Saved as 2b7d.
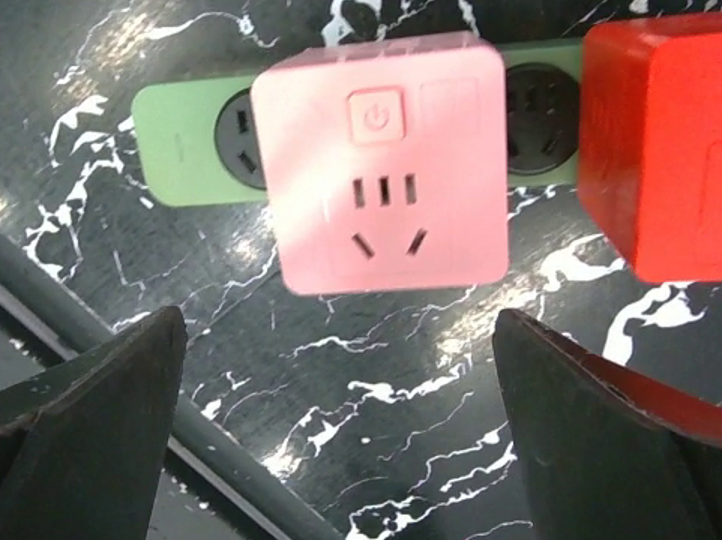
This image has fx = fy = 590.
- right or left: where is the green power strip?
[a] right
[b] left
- b
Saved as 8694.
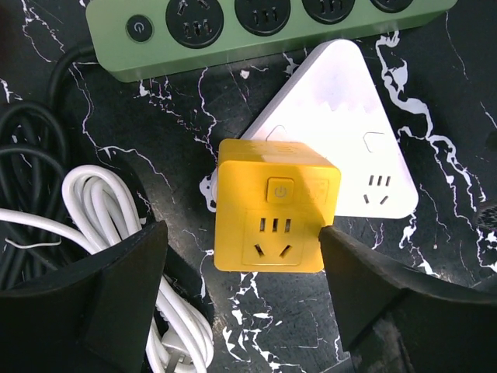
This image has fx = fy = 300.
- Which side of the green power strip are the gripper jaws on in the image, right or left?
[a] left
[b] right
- b
